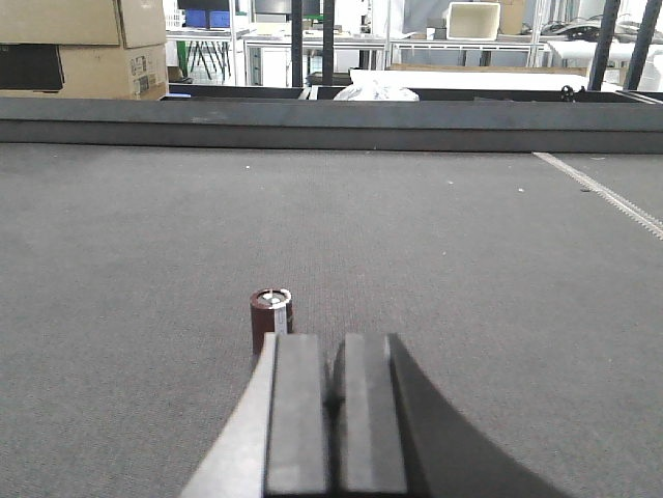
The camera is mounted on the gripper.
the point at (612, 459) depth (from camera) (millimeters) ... 287
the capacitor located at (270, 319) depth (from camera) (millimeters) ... 349
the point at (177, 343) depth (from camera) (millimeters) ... 378
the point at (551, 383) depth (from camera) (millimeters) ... 345
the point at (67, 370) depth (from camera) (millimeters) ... 349
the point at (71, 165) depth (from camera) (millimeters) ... 774
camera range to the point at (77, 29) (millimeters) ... 838
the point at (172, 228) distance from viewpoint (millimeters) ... 572
